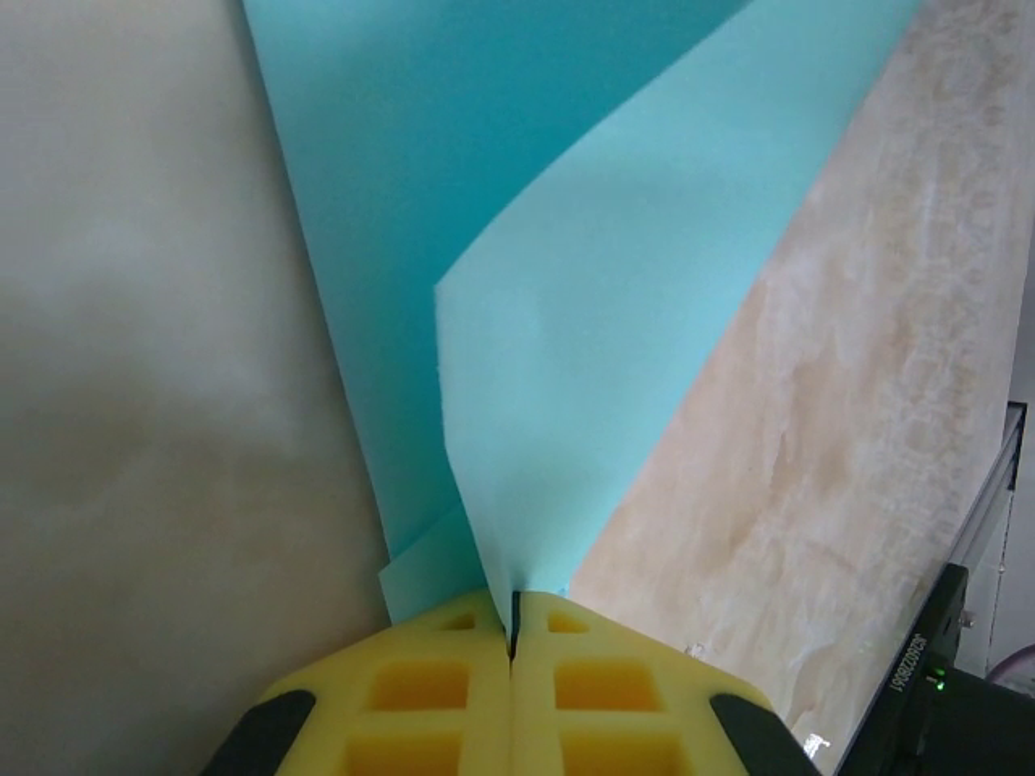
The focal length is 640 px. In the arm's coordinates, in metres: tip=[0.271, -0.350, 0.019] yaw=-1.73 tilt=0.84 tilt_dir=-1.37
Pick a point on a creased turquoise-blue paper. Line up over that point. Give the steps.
Creased turquoise-blue paper: at (432, 120)
Spot straight below the gripper: (491, 615)
Gap right in the picture ≈ -0.016 m
Gap up in the picture ≈ 0.067 m
Picture right, in the arm's axes = (cos(yaw), sin(yaw)) = (cos(-1.73), sin(-1.73)) = (-0.159, -0.987)
Picture up, in the arm's axes = (-sin(yaw), cos(yaw)) = (0.987, -0.159)
Move = gap right × picture right + gap up × picture up = -0.016 × (-0.159, -0.987) + 0.067 × (0.987, -0.159) = (0.069, 0.005) m
New position = tip + move = (0.271, -0.350) + (0.069, 0.005) = (0.340, -0.345) m
Distance to move = √(0.069² + 0.005²) = 0.069 m
Already lined up (within 0.02 m)? 0.069 ≥ 0.02, so no
